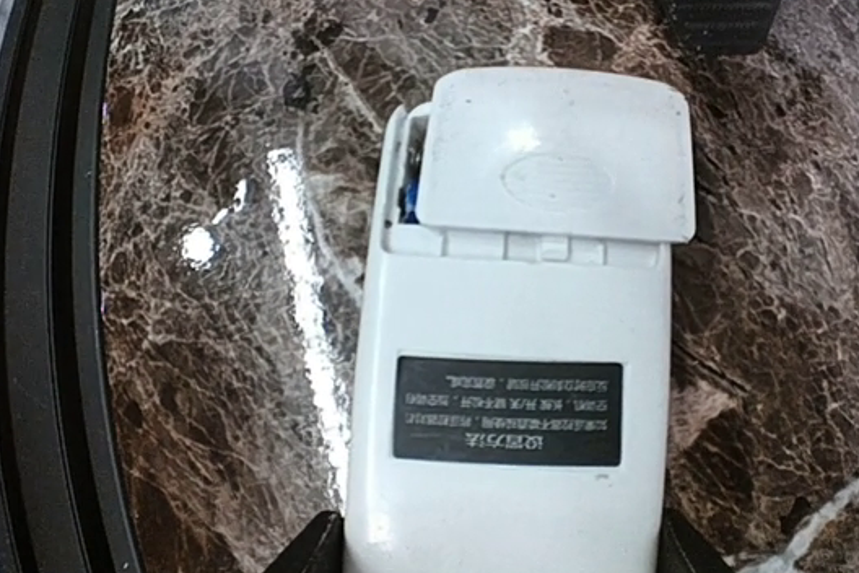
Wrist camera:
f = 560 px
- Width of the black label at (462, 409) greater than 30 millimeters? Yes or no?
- No.
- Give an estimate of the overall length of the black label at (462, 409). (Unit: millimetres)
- 37 millimeters.
